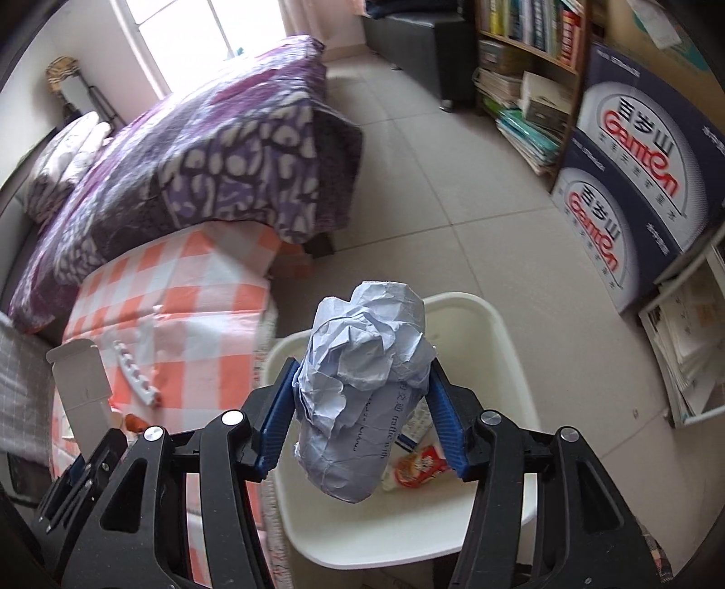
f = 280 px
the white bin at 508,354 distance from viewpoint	21.2cm
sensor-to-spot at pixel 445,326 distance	28.2cm
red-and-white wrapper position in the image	417,467
